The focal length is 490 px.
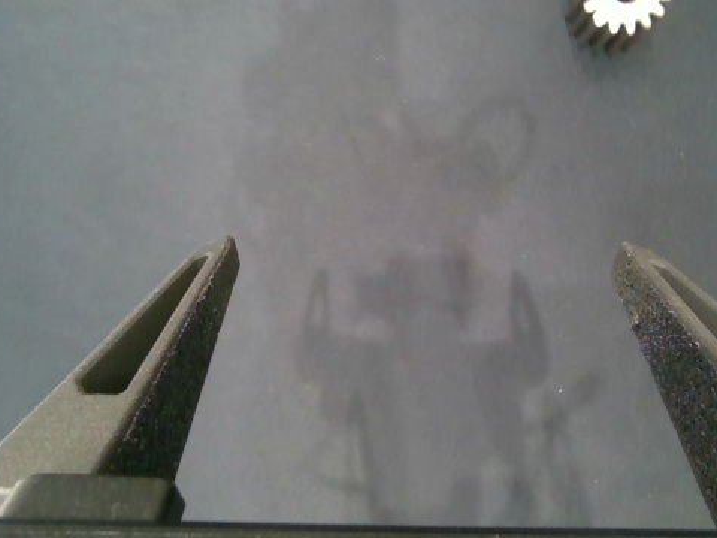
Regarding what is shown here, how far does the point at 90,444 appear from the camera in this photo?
0.069m

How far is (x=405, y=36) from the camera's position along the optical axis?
0.256 metres

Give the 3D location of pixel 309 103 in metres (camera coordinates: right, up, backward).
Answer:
(-0.026, 0.089, -0.262)

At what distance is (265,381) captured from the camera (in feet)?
0.890

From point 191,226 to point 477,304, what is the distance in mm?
161

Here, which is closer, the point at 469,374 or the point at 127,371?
the point at 127,371

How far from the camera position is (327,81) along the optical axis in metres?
0.261

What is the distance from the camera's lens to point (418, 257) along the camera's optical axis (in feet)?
0.854

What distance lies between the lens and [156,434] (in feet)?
0.266

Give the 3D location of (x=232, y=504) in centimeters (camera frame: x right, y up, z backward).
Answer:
(-7.1, -13.2, -27.6)

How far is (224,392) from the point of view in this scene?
0.897 ft

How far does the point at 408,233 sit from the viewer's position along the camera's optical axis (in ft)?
0.854

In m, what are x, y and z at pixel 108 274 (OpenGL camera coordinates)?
(-0.138, -0.003, -0.276)

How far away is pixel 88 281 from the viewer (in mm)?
277

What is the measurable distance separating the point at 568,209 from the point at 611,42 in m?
0.087

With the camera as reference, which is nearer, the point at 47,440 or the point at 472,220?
the point at 47,440

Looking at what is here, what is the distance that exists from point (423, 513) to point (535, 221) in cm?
17.1

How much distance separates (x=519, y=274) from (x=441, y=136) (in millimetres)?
84

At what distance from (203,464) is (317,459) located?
0.211 feet

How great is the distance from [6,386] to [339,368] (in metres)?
0.189

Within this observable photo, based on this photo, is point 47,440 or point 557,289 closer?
point 47,440
